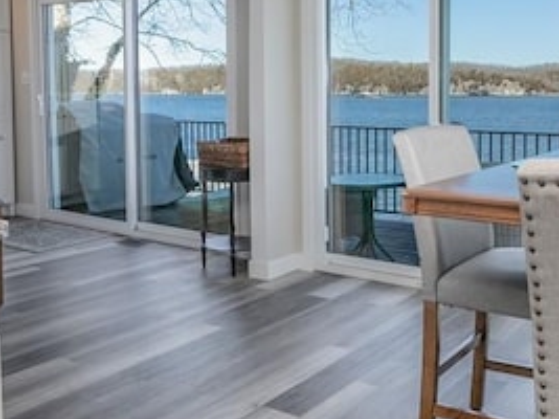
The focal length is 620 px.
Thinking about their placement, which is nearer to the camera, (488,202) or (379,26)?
(488,202)

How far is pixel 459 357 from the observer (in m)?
2.19

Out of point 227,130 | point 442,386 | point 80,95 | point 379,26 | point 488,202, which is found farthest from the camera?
point 80,95

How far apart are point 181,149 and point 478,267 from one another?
3814 millimetres

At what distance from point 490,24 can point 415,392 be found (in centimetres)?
212

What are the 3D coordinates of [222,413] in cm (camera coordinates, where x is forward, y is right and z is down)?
(256, -18, 75)

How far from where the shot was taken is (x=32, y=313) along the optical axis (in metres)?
3.85

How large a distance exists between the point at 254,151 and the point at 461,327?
1763mm

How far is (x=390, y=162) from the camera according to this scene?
4189mm

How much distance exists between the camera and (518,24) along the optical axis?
130 inches

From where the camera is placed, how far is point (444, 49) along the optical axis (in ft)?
11.8

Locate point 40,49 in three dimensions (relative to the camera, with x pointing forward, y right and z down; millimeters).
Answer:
(6126, -2120, -1495)

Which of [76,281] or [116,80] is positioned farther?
[116,80]

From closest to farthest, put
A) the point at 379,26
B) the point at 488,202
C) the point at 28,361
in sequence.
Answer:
1. the point at 488,202
2. the point at 28,361
3. the point at 379,26

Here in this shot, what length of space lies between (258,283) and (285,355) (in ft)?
3.78

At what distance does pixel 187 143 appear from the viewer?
17.8 feet

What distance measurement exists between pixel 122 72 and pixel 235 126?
1.28 m

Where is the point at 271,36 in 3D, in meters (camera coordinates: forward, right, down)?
(4.03, -0.05, -1.12)

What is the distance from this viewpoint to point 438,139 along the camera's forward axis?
7.14 ft

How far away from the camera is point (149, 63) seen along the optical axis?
535cm

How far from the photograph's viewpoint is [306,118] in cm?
426

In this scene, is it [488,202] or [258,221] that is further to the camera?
[258,221]

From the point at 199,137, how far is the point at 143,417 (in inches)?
122
